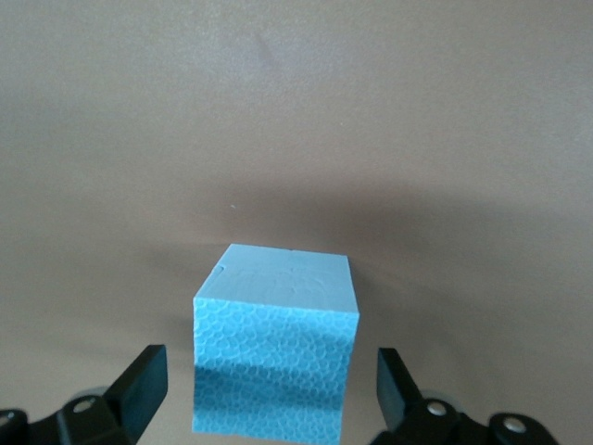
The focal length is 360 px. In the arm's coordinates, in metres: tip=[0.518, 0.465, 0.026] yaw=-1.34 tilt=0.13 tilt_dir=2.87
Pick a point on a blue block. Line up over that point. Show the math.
Blue block: at (276, 353)
Going straight down, the gripper lands at: (275, 354)
Offset right in the image ≈ 0.006 m
Offset up in the image ≈ 0.024 m
Image right, in the arm's axes = (cos(yaw), sin(yaw)) = (cos(-1.34), sin(-1.34)) = (0.229, -0.973)
Image up, in the arm's axes = (-sin(yaw), cos(yaw)) = (0.973, 0.229)
Move = offset right · image right + offset up · image up = 0.006 · (0.229, -0.973) + 0.024 · (0.973, 0.229) = (0.025, 0.000) m
Goal = tip + move = (0.518, 0.465) + (0.025, 0.000) = (0.543, 0.465) m
Distance to move = √(0.025² + 0.000²) = 0.025 m
Lined up to begin with (within 0.02 m)? 0.025 ≥ 0.02, so no
